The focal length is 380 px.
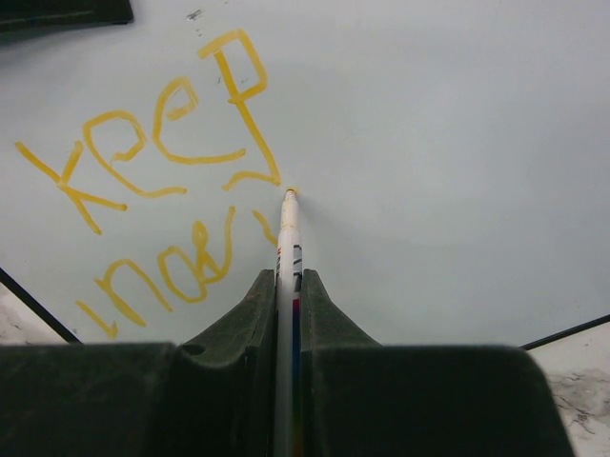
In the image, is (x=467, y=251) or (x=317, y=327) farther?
(x=467, y=251)

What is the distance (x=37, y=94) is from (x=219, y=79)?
0.074m

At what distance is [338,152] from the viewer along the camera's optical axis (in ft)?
0.560

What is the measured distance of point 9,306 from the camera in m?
0.378

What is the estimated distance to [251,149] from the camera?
0.167 metres

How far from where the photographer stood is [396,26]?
0.147 m

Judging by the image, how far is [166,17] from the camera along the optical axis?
0.140m

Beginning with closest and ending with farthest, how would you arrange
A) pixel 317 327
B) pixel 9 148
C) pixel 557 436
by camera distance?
pixel 557 436 → pixel 317 327 → pixel 9 148

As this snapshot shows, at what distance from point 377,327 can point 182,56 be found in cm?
17.8

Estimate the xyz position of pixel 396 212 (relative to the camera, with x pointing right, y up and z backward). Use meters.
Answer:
(0.045, 0.009, -0.188)

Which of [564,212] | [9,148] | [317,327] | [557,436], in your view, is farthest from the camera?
[564,212]

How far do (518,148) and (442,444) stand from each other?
17.7cm

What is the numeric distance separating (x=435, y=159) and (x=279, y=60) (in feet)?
0.273

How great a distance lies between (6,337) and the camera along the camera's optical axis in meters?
0.372

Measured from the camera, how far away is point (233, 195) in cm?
17.8

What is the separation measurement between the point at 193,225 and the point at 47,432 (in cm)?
15.6

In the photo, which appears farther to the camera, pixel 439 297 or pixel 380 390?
pixel 439 297

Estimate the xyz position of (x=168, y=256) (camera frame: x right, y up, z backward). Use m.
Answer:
(-0.072, -0.013, -0.192)

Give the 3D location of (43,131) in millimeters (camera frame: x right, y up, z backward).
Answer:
(-112, 42, -157)

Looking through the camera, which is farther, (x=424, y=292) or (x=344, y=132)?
(x=424, y=292)

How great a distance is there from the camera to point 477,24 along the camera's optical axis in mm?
148

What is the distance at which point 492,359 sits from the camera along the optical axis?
0.036 metres

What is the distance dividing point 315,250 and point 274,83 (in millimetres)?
85
